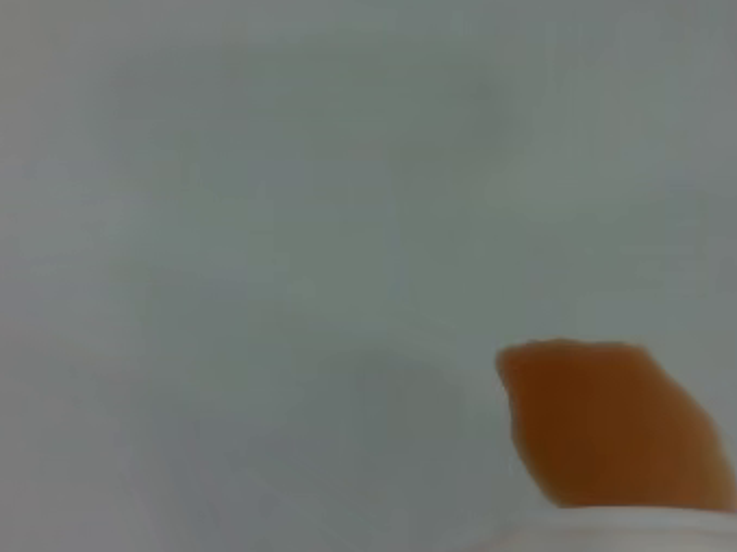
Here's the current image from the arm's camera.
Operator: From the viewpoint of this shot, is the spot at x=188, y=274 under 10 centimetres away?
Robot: nope
